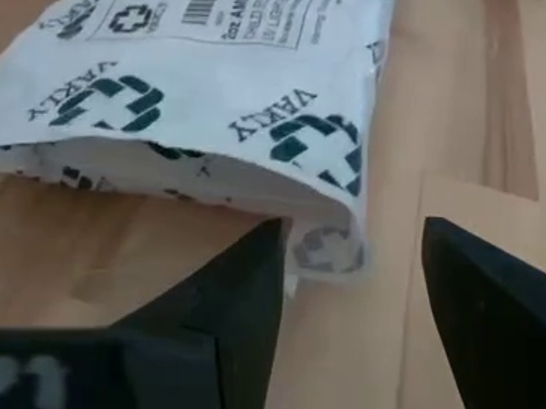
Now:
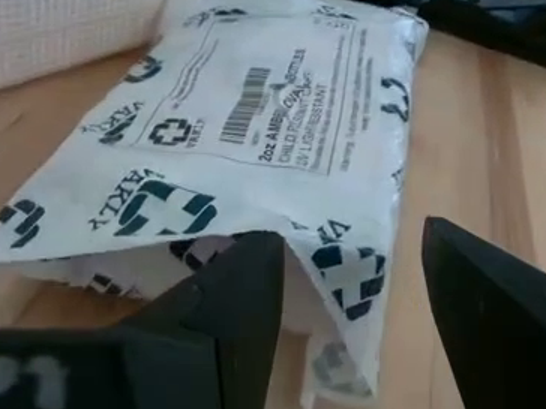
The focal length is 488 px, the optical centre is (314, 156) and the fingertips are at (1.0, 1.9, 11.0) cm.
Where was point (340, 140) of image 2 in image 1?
[311, 14]
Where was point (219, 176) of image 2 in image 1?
[179, 57]
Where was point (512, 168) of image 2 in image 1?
[512, 61]
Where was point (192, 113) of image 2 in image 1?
out of view
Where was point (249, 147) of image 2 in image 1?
[213, 27]
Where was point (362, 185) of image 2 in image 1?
[332, 56]
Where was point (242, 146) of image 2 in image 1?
[205, 26]
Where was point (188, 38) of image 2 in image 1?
out of view
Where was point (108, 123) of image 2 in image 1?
[67, 17]
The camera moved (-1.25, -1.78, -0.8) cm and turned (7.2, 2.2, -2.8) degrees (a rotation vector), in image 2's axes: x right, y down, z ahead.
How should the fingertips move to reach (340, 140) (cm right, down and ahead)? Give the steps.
Match in image 1: (311, 14)
Lens distortion: small
Corrected for the turn = (311, 14) rotated by (-7.2, -2.2, 2.8) degrees = (298, 78)
Parallax in y = 78 - 140 = -62 px
Pixels from centre = 78 - 156 = -78 px
Depth = (focal length * move down - pixels from centre * move ahead) / parallax = (488 * (-1.78) - (-78) * (-0.8)) / (-62) = (-868.64 - 62.4) / (-62) = -931.04 / (-62) = 15.0 cm
Right of the camera = (x - centre x) * depth / focal length = (340 - 314) * 15.0 / 488 = 0.8 cm
Down from the camera = (y - centre y) * depth / focal length = (140 - 156) * 15.0 / 488 = -0.5 cm
Offset = (right, down, depth) - fingertips = (0.8, -0.5, 15.0) - (1.0, 1.9, 11.0) = (-0.2, -2.4, 4.0) cm
Would closing now pinch that exact spot? no
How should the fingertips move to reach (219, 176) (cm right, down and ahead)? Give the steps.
Match in image 1: (179, 57)
Lens distortion: small
Corrected for the turn = (179, 57) rotated by (-7.2, -2.2, 2.8) degrees = (165, 112)
Parallax in y = 112 - 176 = -64 px
Pixels from centre = 112 - 156 = -44 px
Depth = (focal length * move down - pixels from centre * move ahead) / parallax = (488 * (-1.78) - (-44) * (-0.8)) / (-64) = (-868.64 - 35.2) / (-64) = -903.84 / (-64) = 14.1 cm
Right of the camera = (x - centre x) * depth / focal length = (219 - 314) * 14.1 / 488 = -2.7 cm
Down from the camera = (y - centre y) * depth / focal length = (176 - 156) * 14.1 / 488 = 0.6 cm
Offset = (right, down, depth) - fingertips = (-2.7, 0.6, 14.1) - (1.0, 1.9, 11.0) = (-3.7, -1.3, 3.1) cm
Would closing now pinch that exact spot? no
